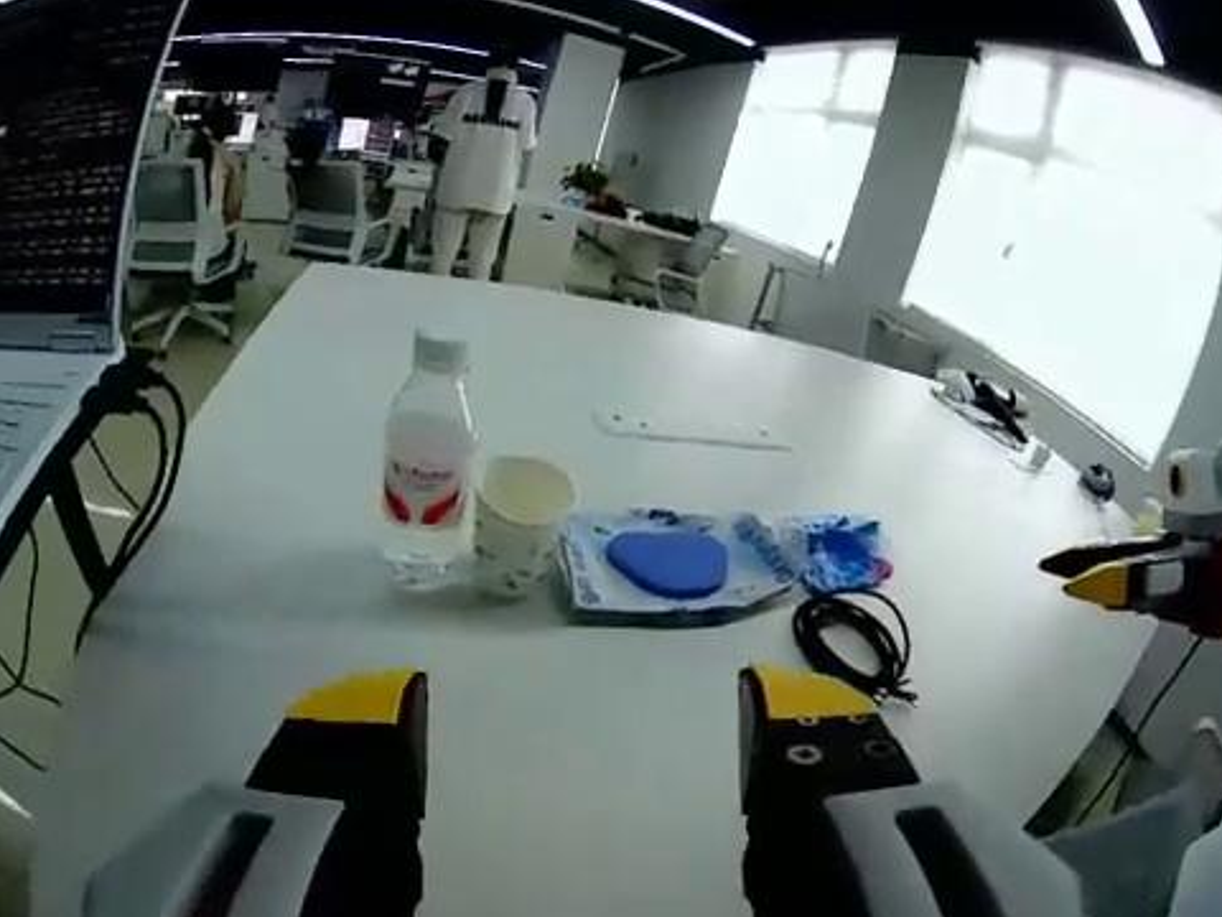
Longest side of the paper cup at column 525, row 495 — how long, in inches? Roughly is fine. Reply in plain English.
Answer:
Around 4in long.
width of the paper cup at column 525, row 495, in inches? Roughly is fine. Reply in plain English.
Answer:
About 2in, judging by the image.
distance from the paper cup at column 525, row 495 to the blue disc at column 665, row 564, in inches? Roughly is fine. Reply in plain English.
Answer:
Around 5in, point to point.
For this image, determine the depth of the paper cup at column 525, row 495. I need it in inches. Roughly is fine. Reply in plain English.
Answer:
Around 15in.
From this vantage point, how far off is the blue disc at column 665, row 564, in inches? Roughly is fine. Reply in plain English.
Answer:
It's 16in away.
